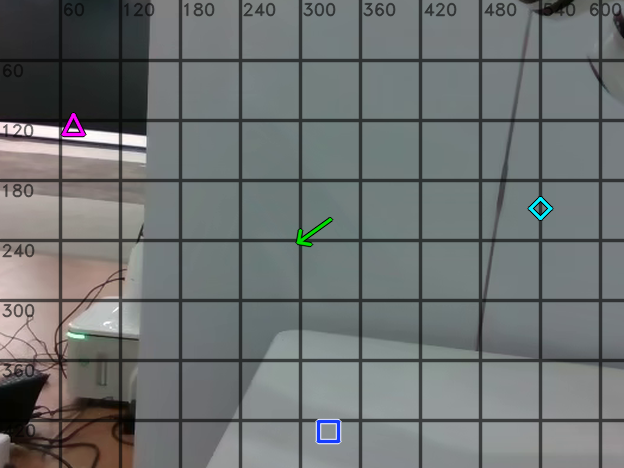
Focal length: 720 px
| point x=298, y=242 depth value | 76.3 centimeters |
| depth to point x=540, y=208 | 73.0 centimeters |
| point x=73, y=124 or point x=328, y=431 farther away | point x=73, y=124 |
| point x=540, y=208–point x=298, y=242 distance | 25.1 centimeters |
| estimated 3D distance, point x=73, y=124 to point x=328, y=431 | 589.8 centimeters |
